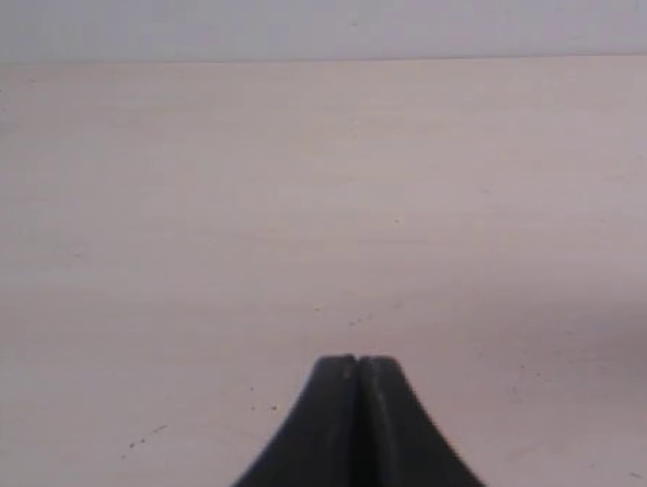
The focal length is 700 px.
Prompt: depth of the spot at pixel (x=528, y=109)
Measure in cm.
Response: 56.3cm.

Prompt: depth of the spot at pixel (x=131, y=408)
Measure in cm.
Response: 34.5cm.

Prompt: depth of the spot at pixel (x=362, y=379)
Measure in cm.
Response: 10.6cm.

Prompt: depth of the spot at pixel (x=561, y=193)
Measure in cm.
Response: 46.6cm.

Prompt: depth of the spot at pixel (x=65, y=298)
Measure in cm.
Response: 41.2cm.

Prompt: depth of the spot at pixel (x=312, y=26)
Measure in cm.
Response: 64.6cm.

